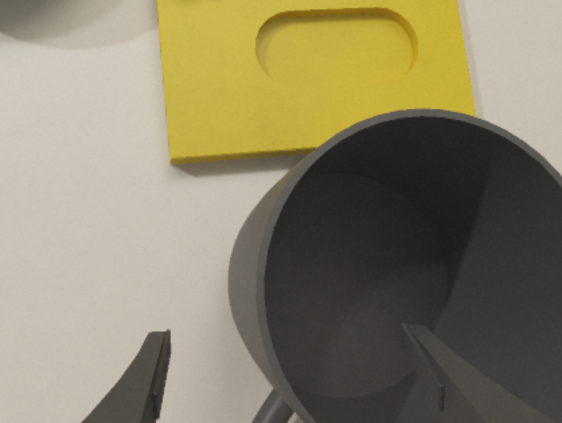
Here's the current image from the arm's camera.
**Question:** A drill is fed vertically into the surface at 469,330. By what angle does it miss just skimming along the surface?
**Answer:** 3 deg

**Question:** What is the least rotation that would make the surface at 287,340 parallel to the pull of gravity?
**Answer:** 90 deg

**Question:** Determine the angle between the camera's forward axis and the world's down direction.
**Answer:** 13 deg

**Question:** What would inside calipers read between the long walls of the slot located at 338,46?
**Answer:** 31mm

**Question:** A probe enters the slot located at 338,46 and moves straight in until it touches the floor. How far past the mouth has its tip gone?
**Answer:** 6mm

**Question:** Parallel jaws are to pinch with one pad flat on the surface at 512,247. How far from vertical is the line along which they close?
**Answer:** 88 deg

